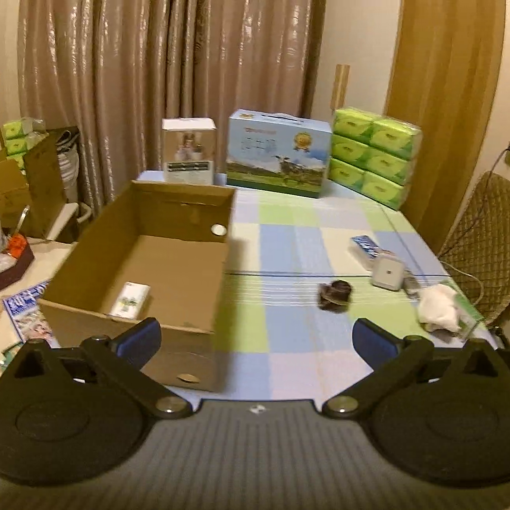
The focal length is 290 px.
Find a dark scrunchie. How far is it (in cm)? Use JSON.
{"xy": [335, 295], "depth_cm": 47.7}
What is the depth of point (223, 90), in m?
1.444
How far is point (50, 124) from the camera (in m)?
1.398
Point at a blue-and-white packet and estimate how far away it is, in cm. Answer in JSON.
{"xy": [365, 244], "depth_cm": 60.8}
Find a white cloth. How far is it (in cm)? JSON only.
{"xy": [438, 308], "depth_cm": 43.9}
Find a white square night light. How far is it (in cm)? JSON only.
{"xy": [387, 273], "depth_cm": 53.9}
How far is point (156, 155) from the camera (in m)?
1.626
